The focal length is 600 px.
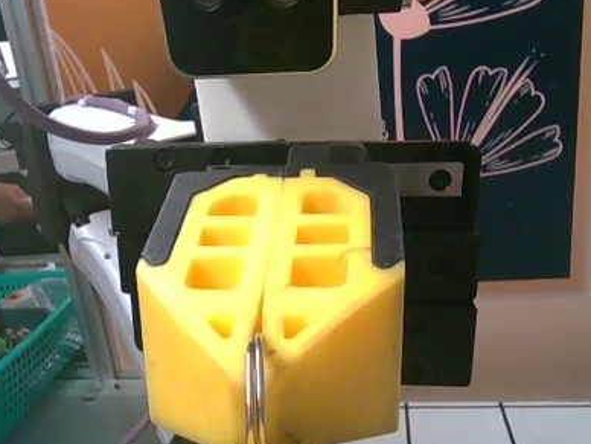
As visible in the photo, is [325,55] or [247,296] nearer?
[247,296]

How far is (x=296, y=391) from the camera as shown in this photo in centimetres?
9.4

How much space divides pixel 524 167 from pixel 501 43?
13.0cm

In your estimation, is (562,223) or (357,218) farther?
(562,223)

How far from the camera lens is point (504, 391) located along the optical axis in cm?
68.2

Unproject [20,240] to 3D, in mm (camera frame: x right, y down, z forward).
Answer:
(-620, 40, 1312)

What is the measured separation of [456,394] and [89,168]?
19.06 inches

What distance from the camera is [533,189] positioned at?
67.2 centimetres

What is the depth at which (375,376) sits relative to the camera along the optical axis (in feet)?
0.345

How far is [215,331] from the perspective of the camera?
0.326 ft

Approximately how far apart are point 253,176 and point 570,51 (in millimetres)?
581

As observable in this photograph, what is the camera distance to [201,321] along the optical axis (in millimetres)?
100

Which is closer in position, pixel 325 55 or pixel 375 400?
pixel 375 400

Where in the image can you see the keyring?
(256, 409)

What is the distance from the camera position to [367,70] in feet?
0.558

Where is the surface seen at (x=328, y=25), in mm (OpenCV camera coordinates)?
(8, -47, 149)

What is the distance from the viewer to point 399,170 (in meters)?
0.169

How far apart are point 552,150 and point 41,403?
67.5 cm
